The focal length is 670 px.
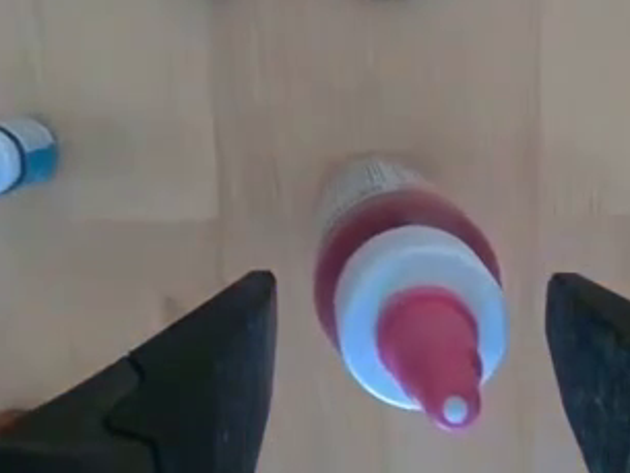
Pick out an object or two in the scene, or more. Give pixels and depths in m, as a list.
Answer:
- red nozzle [432, 343]: 0.092 m

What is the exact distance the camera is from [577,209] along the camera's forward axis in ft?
0.63

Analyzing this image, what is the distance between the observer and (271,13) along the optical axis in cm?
18.0

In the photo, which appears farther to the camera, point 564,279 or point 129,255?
point 129,255

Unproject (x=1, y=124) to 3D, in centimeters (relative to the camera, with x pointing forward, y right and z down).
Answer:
(17.6, -8.2, -3.0)

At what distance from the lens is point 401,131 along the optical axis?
18.8 centimetres

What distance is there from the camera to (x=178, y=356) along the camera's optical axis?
7.2cm

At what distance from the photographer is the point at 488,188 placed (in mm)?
192

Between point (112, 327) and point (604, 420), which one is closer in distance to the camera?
point (604, 420)

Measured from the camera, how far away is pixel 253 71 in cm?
18.4

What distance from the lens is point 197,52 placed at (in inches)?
7.20

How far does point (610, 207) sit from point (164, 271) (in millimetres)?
133

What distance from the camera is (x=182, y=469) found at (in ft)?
0.23

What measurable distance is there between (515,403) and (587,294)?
130 millimetres

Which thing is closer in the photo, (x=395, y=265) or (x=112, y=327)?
(x=395, y=265)

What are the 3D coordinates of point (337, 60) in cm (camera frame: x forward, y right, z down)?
(18.3, 0.6, -4.9)

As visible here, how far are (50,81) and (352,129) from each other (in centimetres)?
8.5

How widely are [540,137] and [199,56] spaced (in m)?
0.10
